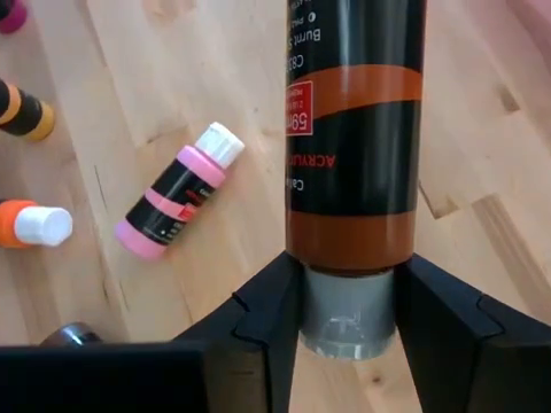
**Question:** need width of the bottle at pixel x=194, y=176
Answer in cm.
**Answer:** 3

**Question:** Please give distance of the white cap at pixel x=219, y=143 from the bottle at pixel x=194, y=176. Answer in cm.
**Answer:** 3

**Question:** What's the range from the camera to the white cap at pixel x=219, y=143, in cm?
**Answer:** 25

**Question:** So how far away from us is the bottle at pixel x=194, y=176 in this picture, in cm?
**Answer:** 24

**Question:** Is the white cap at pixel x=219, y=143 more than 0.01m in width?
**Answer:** yep

